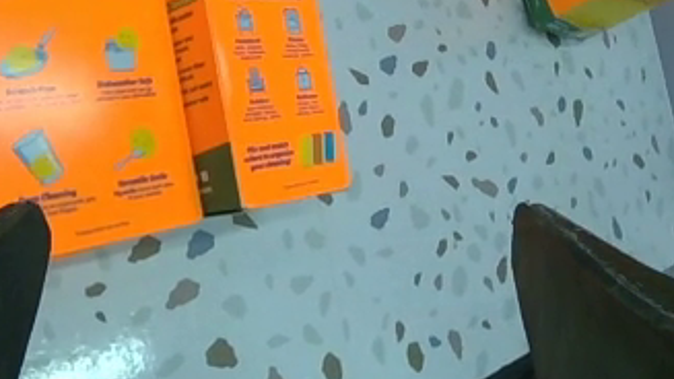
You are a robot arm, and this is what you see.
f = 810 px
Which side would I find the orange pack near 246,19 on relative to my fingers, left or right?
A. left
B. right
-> A
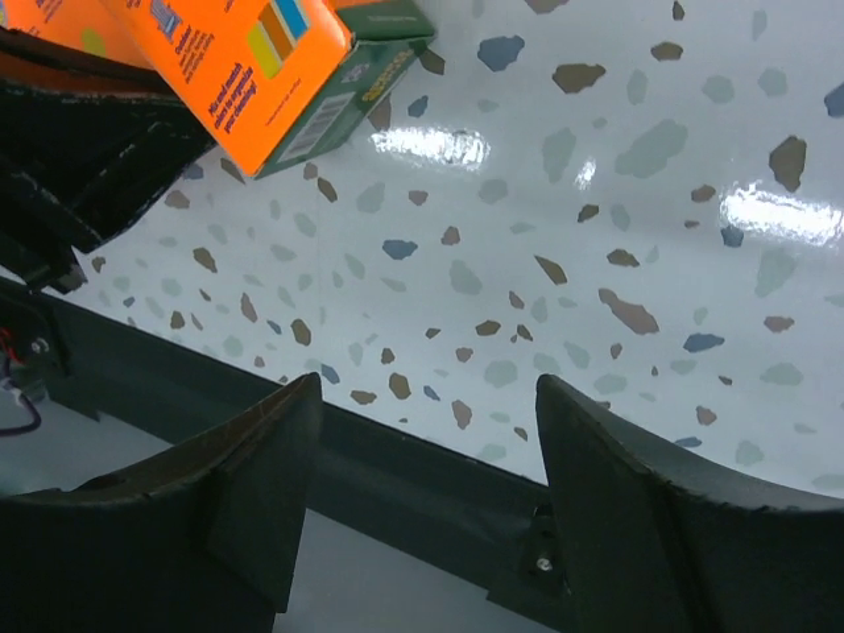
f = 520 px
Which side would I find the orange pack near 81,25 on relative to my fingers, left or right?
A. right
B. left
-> B
